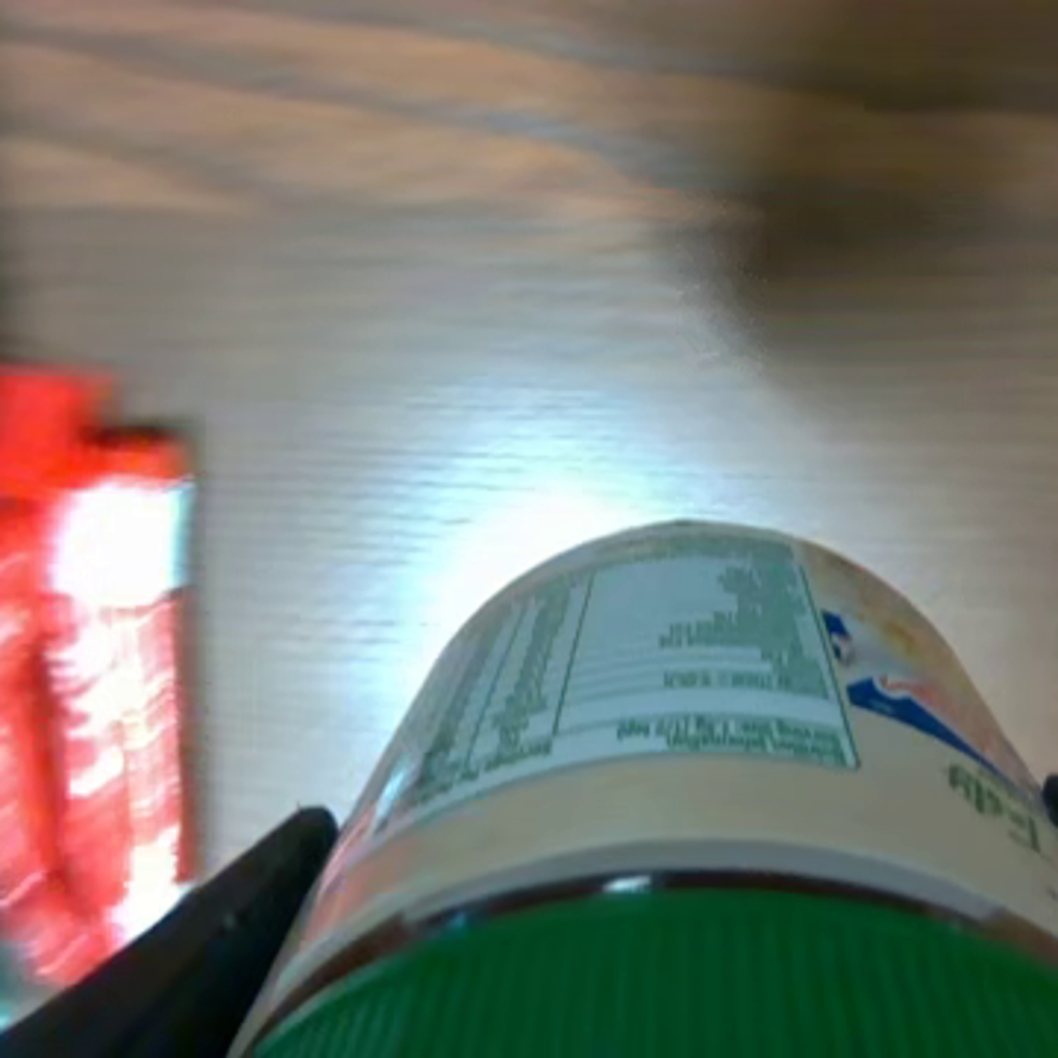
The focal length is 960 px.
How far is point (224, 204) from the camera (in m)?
0.187
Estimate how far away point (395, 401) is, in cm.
19.8
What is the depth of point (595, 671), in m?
0.076
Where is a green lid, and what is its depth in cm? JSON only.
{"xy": [692, 971], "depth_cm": 5.3}
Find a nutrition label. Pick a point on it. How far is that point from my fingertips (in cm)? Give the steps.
Where the fingertips would meet: at (665, 875), depth ≈ 9.5 cm
Nutrition label: at (653, 650), depth ≈ 7.7 cm
Forward = object depth - fingertip depth = 7.7 - 9.5 = -1.8 cm
Right of the fingertips ≈ -0.1 cm
Down from the fingertips ≈ -2.5 cm
Total distance = √(forward² + right² + down²) = √((-1.8)² + (-0.1)² + (-2.5)²) = 3.1 cm
